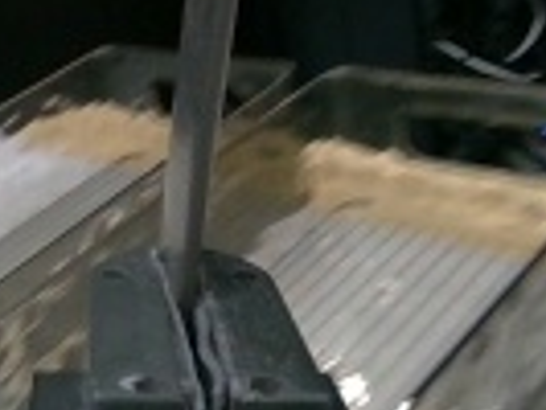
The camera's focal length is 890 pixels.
[INFO] distance from the spot at 195,280 to the blade near 207,10: 30 millimeters
[INFO] distance from camera to the spot at 121,100: 571 millimeters
[INFO] extra depth of the spot at 465,141 over the spot at 195,280: 345 millimeters
[INFO] distance from camera to the blade near 207,10: 88 millimeters
[INFO] the spot at 207,338 observed depth: 91 millimeters
[INFO] farther object (the spot at 465,10 | the spot at 338,129): the spot at 465,10
[INFO] Distance (the spot at 338,129, the spot at 207,338): 391 millimeters
